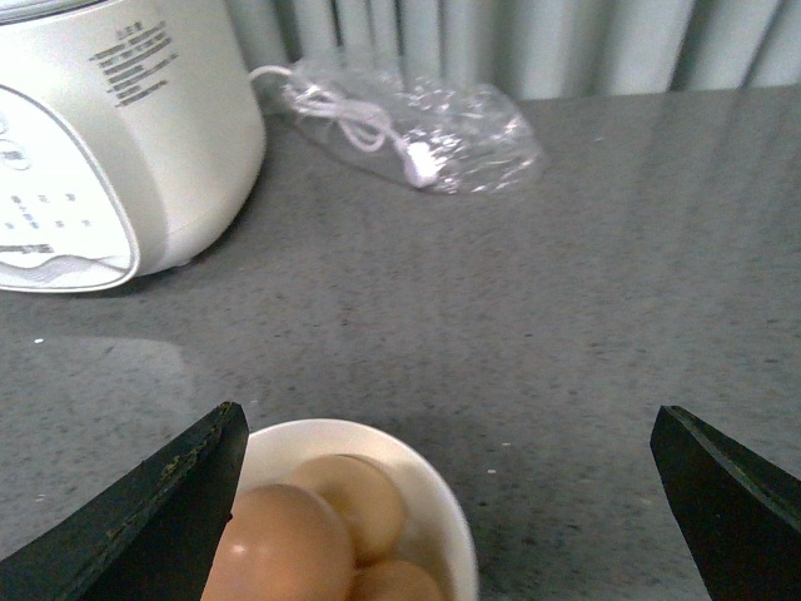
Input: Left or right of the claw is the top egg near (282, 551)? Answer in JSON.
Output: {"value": "left"}
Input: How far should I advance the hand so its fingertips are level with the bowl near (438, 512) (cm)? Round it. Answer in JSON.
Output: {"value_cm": 4}
